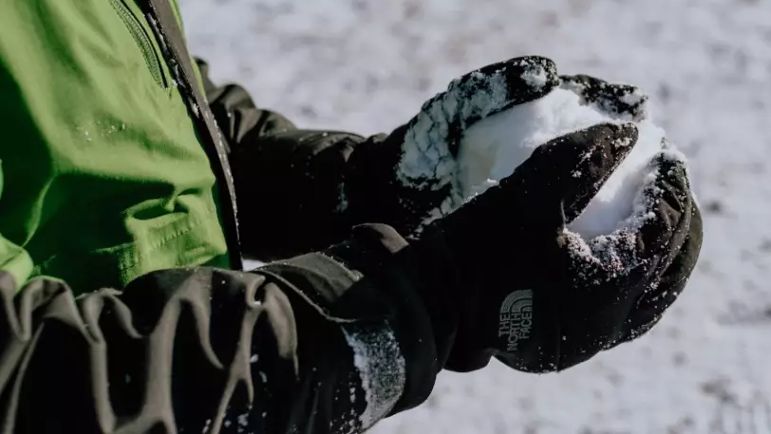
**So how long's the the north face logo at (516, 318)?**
34 millimetres.

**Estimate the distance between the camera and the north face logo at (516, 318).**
675 millimetres.

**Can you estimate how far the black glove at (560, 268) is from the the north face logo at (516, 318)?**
38 millimetres.

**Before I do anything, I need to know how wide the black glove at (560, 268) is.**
111 millimetres.

